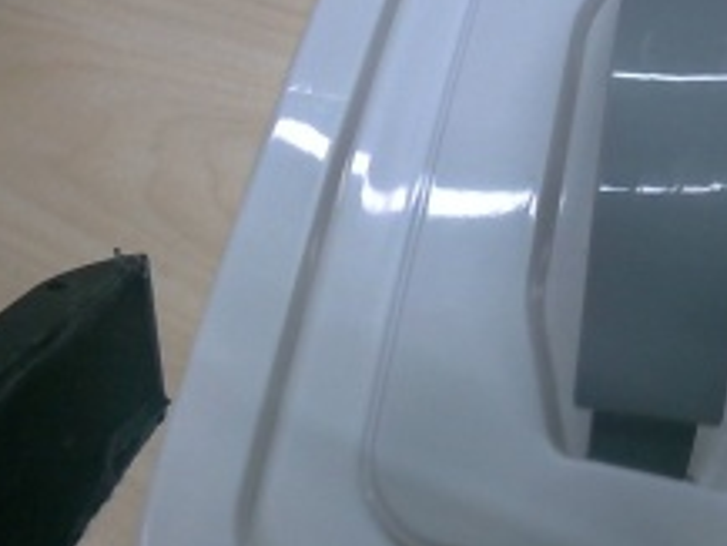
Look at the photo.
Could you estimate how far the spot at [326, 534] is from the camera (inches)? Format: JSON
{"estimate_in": 5.5}

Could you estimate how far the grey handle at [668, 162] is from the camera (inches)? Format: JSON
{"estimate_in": 4.0}

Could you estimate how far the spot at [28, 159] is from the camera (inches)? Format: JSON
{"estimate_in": 6.9}

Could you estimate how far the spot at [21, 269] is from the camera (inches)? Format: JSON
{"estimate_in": 6.5}

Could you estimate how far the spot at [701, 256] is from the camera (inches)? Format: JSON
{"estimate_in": 4.0}

